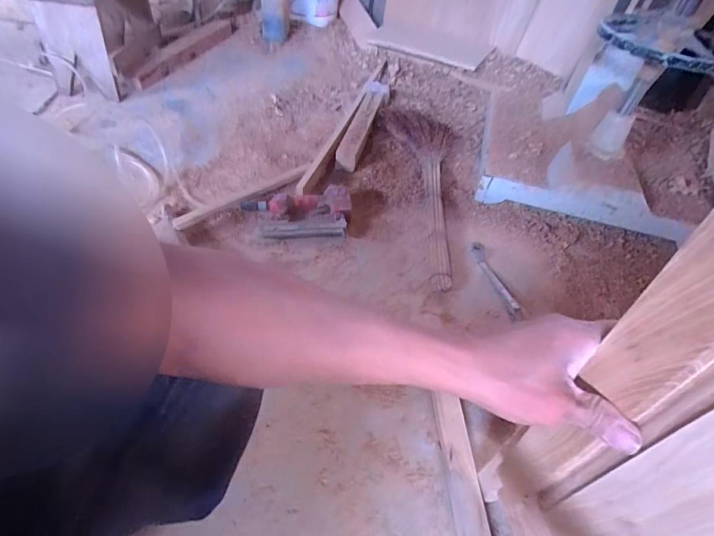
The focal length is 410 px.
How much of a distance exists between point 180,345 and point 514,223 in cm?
102.5

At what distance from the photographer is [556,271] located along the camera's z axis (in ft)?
3.371

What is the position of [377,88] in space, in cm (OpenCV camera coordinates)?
(7.2, -63.9, 145.6)

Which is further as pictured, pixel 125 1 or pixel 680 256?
pixel 125 1

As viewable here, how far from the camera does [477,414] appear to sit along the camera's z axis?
0.726m

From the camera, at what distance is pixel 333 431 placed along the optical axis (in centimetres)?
68.6

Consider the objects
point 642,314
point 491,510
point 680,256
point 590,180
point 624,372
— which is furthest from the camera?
point 590,180

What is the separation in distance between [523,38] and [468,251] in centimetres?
116.8

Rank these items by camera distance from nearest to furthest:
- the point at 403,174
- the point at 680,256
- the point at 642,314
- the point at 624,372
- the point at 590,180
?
the point at 680,256, the point at 642,314, the point at 624,372, the point at 590,180, the point at 403,174

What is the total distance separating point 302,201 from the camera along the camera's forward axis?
1096 mm

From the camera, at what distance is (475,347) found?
0.975 ft

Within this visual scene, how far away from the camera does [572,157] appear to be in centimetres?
113.6

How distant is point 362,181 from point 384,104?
433 millimetres

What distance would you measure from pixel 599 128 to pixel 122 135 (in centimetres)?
132.6

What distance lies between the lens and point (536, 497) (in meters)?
0.441

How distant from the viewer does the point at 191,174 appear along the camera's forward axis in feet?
3.837

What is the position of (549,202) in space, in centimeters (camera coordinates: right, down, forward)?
(52.4, -17.9, 113.0)

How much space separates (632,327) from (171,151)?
1.178 metres

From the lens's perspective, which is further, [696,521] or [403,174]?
[403,174]

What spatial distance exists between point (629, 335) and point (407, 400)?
522 mm

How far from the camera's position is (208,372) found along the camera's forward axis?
0.273m

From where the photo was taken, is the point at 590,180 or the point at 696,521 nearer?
the point at 696,521

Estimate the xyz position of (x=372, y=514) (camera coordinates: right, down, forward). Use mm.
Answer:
(23, 361, 607)
